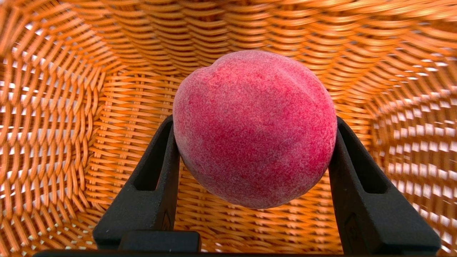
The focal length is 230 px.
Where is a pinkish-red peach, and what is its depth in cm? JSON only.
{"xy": [254, 116], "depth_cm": 8.2}
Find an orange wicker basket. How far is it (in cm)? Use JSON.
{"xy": [100, 55], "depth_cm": 18.3}
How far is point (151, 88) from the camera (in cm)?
19.6
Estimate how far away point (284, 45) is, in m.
0.145
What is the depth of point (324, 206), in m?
0.179
